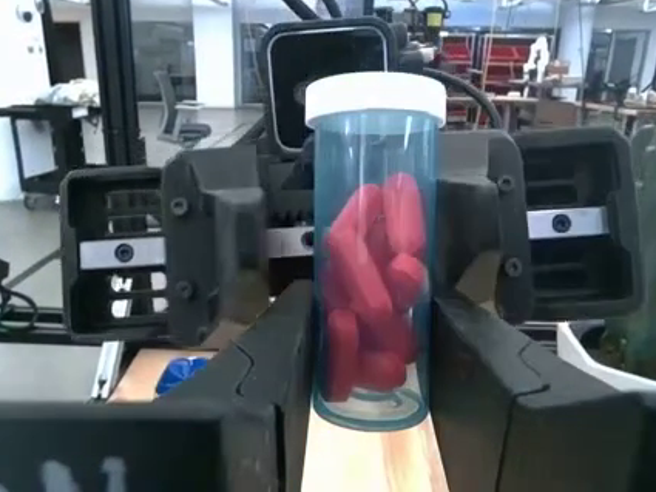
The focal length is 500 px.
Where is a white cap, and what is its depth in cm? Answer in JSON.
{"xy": [352, 91], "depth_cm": 9.2}
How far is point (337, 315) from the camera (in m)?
0.094
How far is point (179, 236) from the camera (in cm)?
14.5
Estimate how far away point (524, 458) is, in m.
0.060
